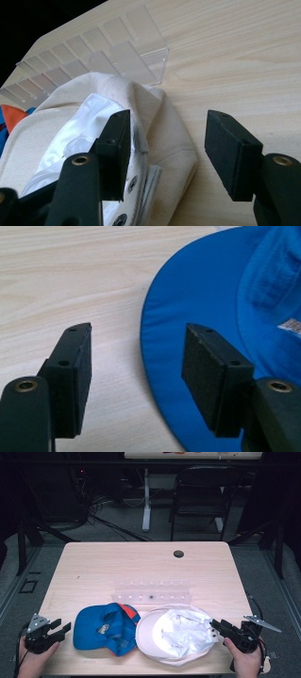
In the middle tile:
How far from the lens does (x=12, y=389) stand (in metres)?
0.068

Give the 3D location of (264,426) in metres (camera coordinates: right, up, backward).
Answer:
(0.029, -0.022, -0.069)

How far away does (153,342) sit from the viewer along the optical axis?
0.155 meters

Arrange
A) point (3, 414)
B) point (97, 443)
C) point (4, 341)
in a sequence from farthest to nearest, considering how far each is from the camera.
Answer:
point (4, 341) → point (97, 443) → point (3, 414)

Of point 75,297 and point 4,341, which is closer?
point 4,341

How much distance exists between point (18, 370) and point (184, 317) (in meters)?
0.105

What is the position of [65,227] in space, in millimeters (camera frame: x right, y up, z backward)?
(-77, 100, -228)

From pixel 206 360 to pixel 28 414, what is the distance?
0.058m

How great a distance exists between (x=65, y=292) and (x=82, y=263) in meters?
0.034

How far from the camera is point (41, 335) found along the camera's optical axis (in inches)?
6.33

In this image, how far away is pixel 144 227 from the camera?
9.70 inches

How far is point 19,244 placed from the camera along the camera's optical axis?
206 mm

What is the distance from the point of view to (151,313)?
155 mm

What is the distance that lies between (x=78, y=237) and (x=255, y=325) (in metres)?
0.160

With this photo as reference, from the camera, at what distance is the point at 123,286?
198mm

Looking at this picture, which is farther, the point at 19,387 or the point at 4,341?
the point at 4,341

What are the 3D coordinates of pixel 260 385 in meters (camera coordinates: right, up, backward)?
(0.031, -0.013, -0.076)

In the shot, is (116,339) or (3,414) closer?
(3,414)

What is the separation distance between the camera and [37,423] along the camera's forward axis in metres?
0.056

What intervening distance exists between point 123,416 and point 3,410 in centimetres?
8.7

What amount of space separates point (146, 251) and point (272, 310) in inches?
4.34

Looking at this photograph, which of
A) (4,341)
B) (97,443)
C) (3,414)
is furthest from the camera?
(4,341)

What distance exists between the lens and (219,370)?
80mm
